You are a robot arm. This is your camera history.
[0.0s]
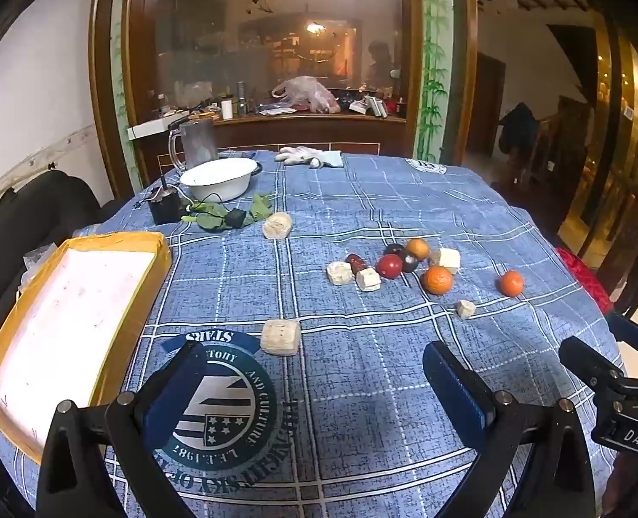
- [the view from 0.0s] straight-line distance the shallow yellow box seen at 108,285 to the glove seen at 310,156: 20.2 inches.
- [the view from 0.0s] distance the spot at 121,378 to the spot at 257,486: 6.1 inches.
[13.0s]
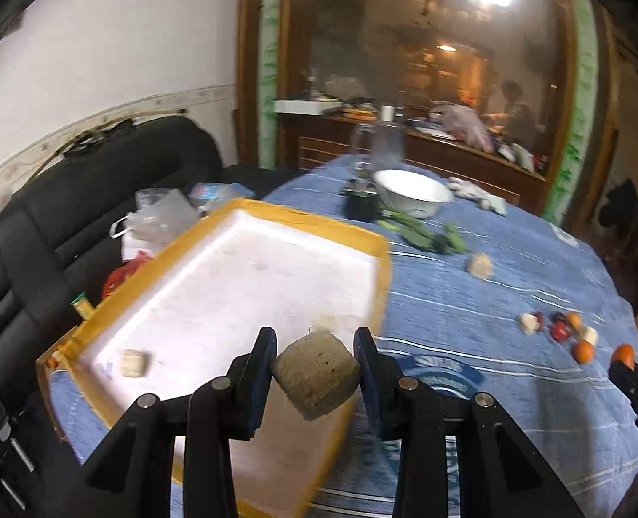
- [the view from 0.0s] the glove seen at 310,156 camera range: 23.6 inches.
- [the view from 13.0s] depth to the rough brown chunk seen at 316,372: 3.5 inches.
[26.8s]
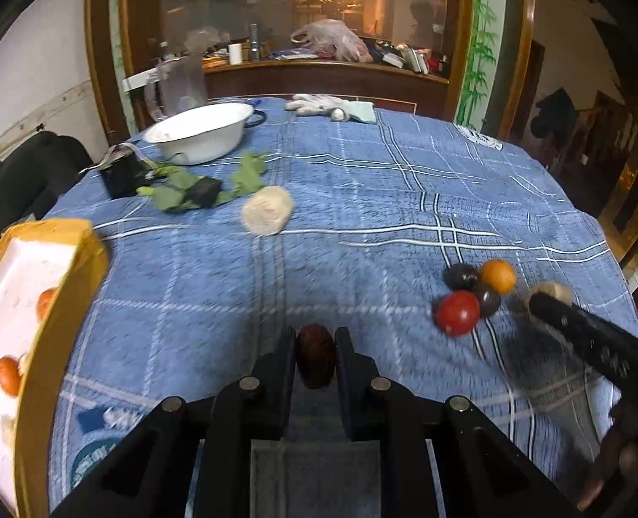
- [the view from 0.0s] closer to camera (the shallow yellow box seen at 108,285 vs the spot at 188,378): The spot at 188,378.
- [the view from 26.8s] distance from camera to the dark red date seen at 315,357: 4.1 inches.
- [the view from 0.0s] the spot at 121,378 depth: 6.7 inches.
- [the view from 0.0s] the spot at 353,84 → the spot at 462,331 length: 41.8 inches.
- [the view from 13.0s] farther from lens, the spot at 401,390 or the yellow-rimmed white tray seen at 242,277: The yellow-rimmed white tray seen at 242,277.
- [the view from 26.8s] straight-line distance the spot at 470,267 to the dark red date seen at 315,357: 5.5 inches.
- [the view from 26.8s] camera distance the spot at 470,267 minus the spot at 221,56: -18.5 inches.
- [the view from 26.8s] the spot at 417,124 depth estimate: 16.6 inches.
